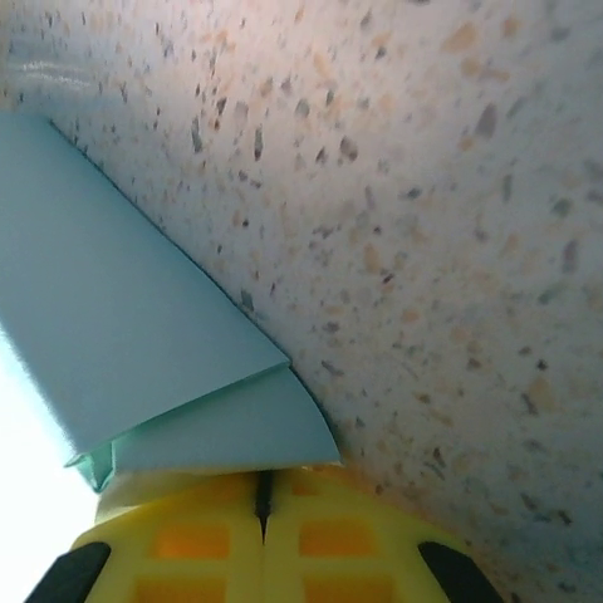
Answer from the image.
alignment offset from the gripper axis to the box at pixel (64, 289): left: 33 mm, up: 39 mm
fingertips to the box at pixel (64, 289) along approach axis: 6 mm
